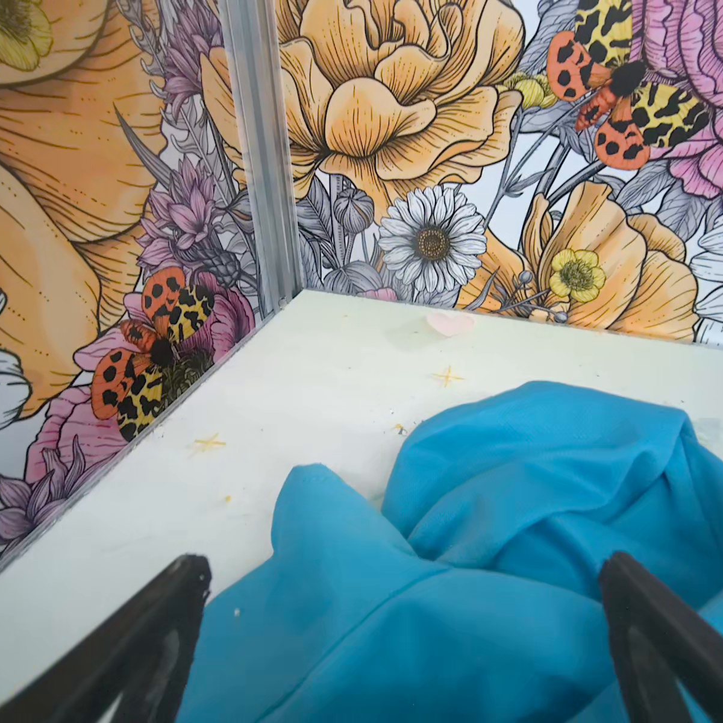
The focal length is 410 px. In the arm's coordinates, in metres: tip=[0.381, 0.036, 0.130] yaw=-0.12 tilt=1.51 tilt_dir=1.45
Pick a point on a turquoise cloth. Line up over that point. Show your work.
Turquoise cloth: pixel (428, 611)
Going straight down, the gripper lands at: (395, 705)
Offset right in the picture ≈ 0.010 m
Offset up in the picture ≈ 0.019 m
Picture right, in the arm's axes = (cos(yaw), sin(yaw)) = (cos(-0.12), sin(-0.12)) = (0.993, -0.120)
Picture up, in the arm's axes = (-sin(yaw), cos(yaw)) = (0.120, 0.993)
Move = offset right × picture right + offset up × picture up = 0.010 × (0.993, -0.120) + 0.019 × (0.120, 0.993) = (0.012, 0.018) m
Goal = tip + move = (0.381, 0.036) + (0.012, 0.018) = (0.393, 0.054) m
Length of the move = √(0.012² + 0.018²) = 0.022 m
Already lined up (within 0.02 m)? 0.022 ≥ 0.02, so no
